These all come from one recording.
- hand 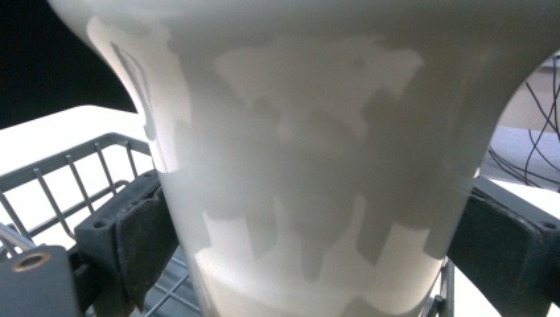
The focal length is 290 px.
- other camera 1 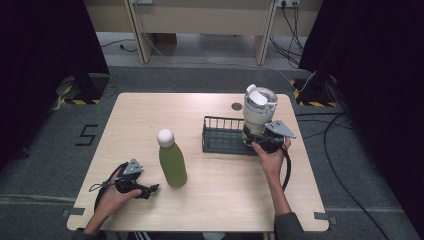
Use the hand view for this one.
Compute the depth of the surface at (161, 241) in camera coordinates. 7.5 cm or so.
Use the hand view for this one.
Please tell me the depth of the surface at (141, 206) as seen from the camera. About 6.8 cm from the camera.
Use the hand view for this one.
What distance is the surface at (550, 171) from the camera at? I'd say 150.6 cm.
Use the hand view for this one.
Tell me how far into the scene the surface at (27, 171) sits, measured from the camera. I'd estimate 17.3 cm.
